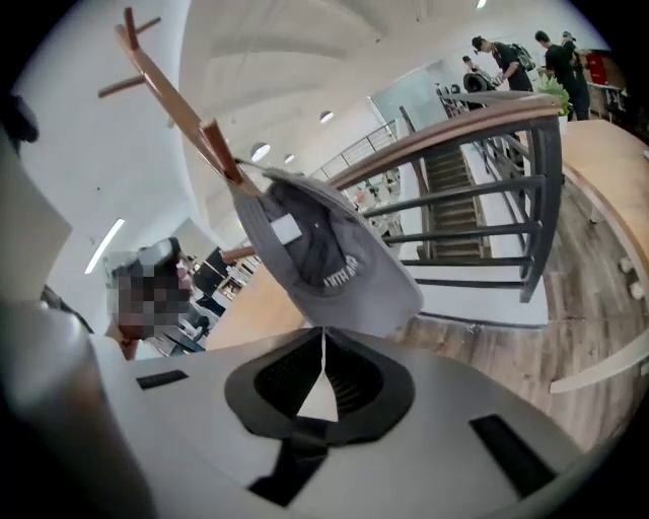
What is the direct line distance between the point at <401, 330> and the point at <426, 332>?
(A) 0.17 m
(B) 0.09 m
(A)
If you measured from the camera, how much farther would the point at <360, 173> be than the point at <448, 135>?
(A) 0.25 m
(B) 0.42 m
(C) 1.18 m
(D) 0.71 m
(A)
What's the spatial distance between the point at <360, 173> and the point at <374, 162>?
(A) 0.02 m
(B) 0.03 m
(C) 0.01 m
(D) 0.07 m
(D)
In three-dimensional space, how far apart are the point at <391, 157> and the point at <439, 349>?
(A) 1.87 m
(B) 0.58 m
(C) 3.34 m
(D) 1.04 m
(D)
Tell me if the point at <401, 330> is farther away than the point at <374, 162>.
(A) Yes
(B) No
(A)
